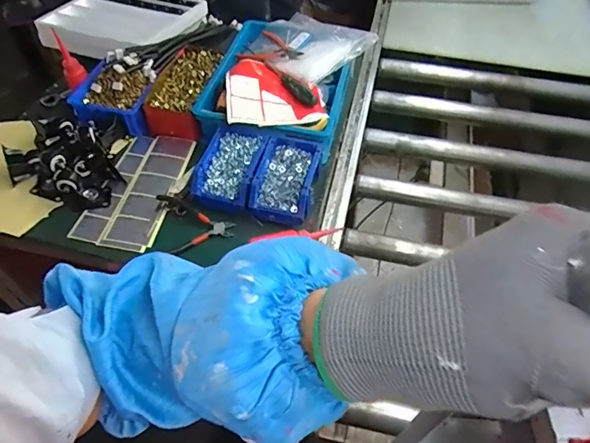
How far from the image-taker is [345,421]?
649 mm

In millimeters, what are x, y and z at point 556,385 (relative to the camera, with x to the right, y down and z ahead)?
(77, 48, 128)

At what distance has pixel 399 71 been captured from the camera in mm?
1197

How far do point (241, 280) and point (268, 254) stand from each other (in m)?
0.025

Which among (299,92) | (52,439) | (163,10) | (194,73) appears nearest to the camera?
(52,439)

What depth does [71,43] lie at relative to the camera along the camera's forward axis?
100.5 centimetres

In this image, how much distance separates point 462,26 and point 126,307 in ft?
4.583

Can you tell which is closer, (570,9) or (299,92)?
(299,92)

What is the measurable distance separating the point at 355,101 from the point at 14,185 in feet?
2.442

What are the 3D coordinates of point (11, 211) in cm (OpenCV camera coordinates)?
(-52.5, -1.9, 81.3)

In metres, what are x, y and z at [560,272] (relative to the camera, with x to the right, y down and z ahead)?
(0.086, 0.017, 0.142)

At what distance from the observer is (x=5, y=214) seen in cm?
81.0

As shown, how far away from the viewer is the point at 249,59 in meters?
0.988

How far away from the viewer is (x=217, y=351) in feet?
0.648

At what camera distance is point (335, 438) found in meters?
0.990

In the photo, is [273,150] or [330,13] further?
[330,13]

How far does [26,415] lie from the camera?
198 millimetres

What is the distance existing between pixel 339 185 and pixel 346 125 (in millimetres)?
184

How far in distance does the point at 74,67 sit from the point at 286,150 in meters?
0.472

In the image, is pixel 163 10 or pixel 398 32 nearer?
pixel 163 10

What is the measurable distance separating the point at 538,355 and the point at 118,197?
0.800m

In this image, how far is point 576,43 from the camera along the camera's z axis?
4.217 feet

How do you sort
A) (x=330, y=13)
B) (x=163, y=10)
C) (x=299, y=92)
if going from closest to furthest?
(x=299, y=92), (x=163, y=10), (x=330, y=13)
